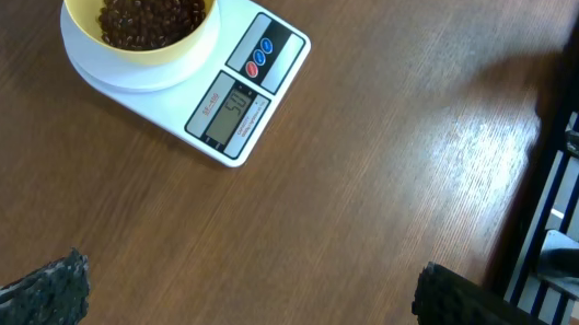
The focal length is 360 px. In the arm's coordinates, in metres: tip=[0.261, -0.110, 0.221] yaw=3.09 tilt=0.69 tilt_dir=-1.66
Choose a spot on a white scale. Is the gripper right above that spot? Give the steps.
White scale: at (209, 95)
Going straight down, the gripper lands at: (247, 250)
Gap right in the picture ≈ -0.037 m
Gap up in the picture ≈ 0.138 m
Picture right, in the arm's axes = (cos(yaw), sin(yaw)) = (cos(3.09), sin(3.09)) = (-0.999, 0.052)
Picture up, in the arm's axes = (-sin(yaw), cos(yaw)) = (-0.052, -0.999)
Move = gap right * picture right + gap up * picture up = -0.037 * (-0.999, 0.052) + 0.138 * (-0.052, -0.999) = (0.030, -0.140) m
Goal = tip + move = (0.261, -0.110) + (0.030, -0.140) = (0.291, -0.250) m
Length of the move = sqrt(0.030^2 + (-0.140)^2) = 0.143 m
Lined up (within 0.02 m)? 0.143 >= 0.02, so no
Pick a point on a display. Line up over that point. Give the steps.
Display: at (236, 104)
Going straight down, the gripper lands at: (247, 250)
Gap right in the picture ≈ -0.012 m
Gap up in the picture ≈ 0.132 m
Picture right, in the arm's axes = (cos(yaw), sin(yaw)) = (cos(3.09), sin(3.09)) = (-0.999, 0.052)
Picture up, in the arm's axes = (-sin(yaw), cos(yaw)) = (-0.052, -0.999)
Move = gap right * picture right + gap up * picture up = -0.012 * (-0.999, 0.052) + 0.132 * (-0.052, -0.999) = (0.005, -0.132) m
Goal = tip + move = (0.261, -0.110) + (0.005, -0.132) = (0.266, -0.242) m
Length of the move = sqrt(0.005^2 + (-0.132)^2) = 0.132 m
Lined up before moving (within 0.02 m)? 0.132 >= 0.02, so no
